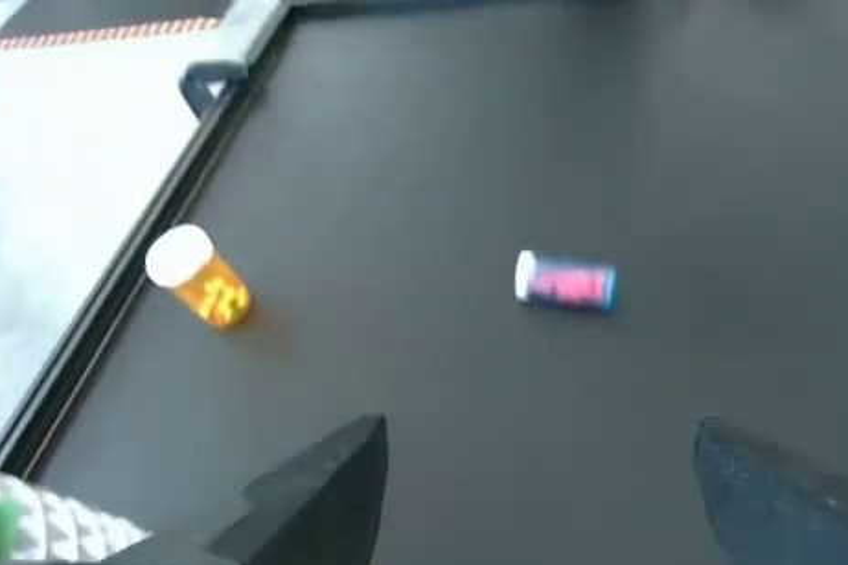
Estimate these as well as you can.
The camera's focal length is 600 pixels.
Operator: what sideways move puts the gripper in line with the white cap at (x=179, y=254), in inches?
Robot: 8.9 in to the left
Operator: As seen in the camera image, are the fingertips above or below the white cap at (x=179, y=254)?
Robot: below
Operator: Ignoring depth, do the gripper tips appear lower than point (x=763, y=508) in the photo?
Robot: no
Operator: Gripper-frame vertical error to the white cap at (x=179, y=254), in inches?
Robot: 1.2 in down
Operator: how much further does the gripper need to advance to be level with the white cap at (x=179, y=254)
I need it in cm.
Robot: 30.7 cm
